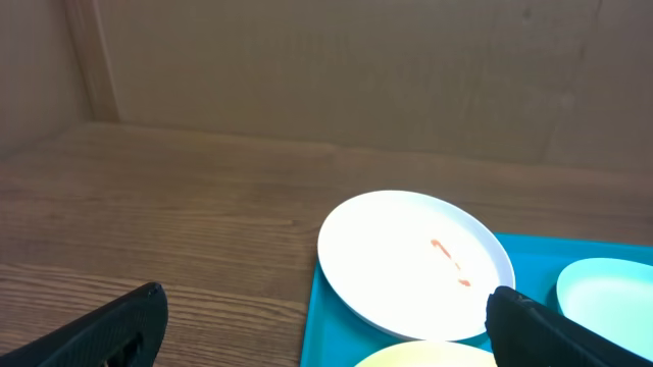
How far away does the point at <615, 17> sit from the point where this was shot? approx. 48.1 cm
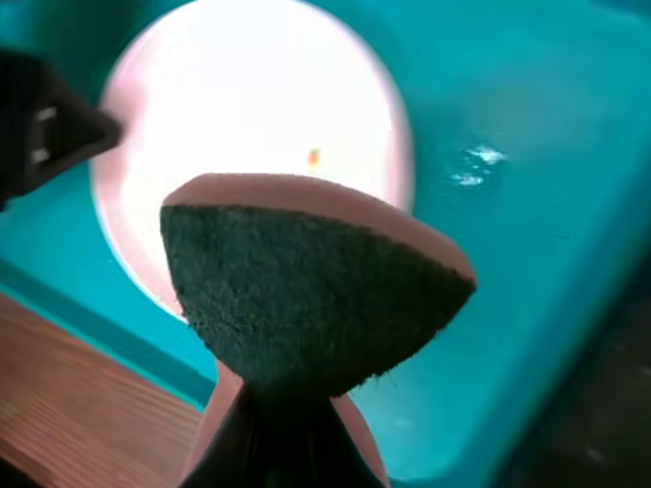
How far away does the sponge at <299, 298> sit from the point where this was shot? approx. 7.3 cm
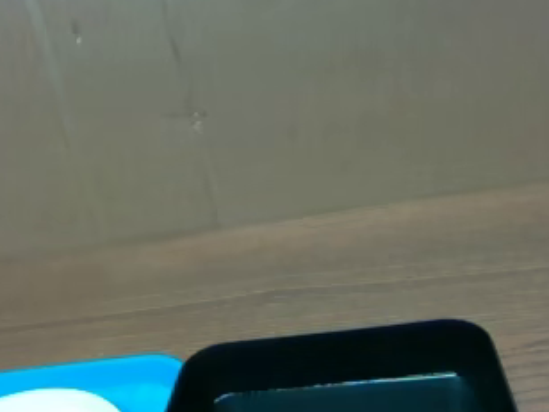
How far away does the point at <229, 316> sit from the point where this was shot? approx. 47.6 cm
